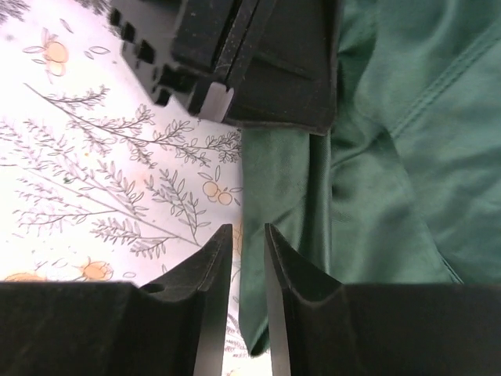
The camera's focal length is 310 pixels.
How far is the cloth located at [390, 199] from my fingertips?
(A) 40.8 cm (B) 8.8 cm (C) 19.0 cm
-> (B)
